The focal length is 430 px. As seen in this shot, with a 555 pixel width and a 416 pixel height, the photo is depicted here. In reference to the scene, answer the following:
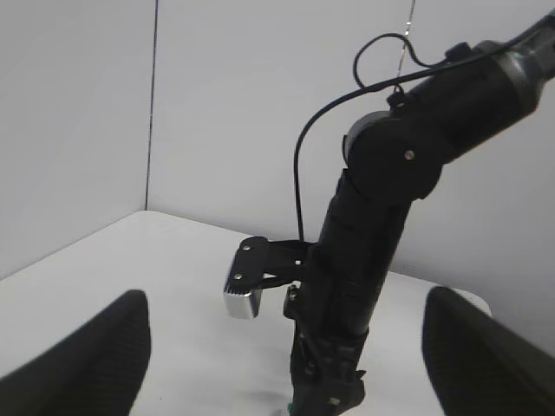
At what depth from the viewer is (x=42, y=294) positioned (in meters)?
0.488

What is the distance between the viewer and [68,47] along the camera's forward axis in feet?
1.720

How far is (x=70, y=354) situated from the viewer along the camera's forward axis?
0.279 ft

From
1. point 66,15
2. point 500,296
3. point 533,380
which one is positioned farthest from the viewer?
point 500,296

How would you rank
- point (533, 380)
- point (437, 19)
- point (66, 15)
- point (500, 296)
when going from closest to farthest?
point (533, 380)
point (66, 15)
point (437, 19)
point (500, 296)

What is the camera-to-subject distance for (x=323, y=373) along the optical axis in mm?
300

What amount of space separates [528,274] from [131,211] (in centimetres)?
63.3

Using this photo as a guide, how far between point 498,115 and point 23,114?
482 mm

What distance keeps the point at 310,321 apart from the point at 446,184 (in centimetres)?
40.8

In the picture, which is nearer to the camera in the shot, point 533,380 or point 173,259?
point 533,380

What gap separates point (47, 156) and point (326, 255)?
412 mm

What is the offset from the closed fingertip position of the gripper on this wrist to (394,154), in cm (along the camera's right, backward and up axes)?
(6.7, -13.6, 5.9)

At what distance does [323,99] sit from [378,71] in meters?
0.087

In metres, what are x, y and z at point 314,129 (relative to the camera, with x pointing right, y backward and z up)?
(0.058, -0.667, 0.101)

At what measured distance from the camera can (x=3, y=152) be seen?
18.78 inches

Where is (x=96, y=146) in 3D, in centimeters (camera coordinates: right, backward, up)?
(-25.9, -61.4, 6.8)

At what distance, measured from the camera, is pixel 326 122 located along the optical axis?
2.166ft

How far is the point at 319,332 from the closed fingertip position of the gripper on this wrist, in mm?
196

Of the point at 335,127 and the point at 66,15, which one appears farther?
the point at 335,127

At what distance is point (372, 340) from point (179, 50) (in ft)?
1.660

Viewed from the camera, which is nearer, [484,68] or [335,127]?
[484,68]

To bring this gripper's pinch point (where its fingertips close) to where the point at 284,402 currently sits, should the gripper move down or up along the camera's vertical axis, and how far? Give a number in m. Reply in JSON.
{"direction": "down", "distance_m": 0.155}

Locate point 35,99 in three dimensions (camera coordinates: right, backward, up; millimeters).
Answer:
(-279, -498, 109)

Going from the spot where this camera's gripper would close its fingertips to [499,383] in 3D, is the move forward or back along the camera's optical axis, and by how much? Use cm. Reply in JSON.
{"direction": "back", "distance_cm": 3.8}

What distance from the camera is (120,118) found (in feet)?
2.137

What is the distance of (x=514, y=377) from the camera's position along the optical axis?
0.077m

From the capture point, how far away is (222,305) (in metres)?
0.520
